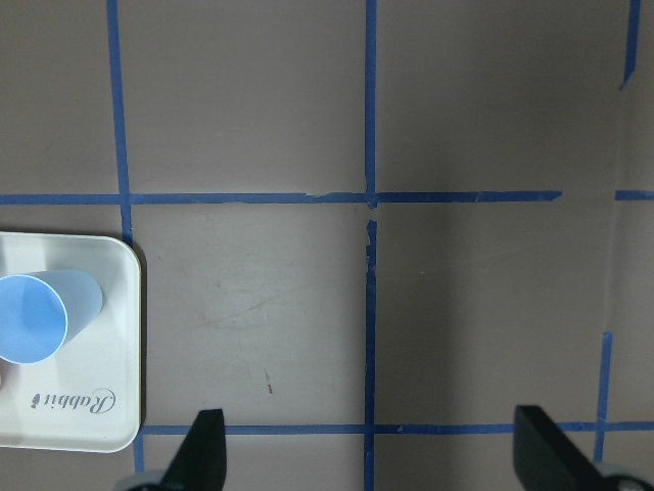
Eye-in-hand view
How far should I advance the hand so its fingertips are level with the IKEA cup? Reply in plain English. About 29.2 cm, forward only.
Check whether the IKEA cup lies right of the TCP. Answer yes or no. no
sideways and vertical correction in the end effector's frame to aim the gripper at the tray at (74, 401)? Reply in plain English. It's 27.9 cm to the left and 13.8 cm down in the gripper's frame.
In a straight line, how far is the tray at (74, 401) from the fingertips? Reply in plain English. It's 44.0 cm.
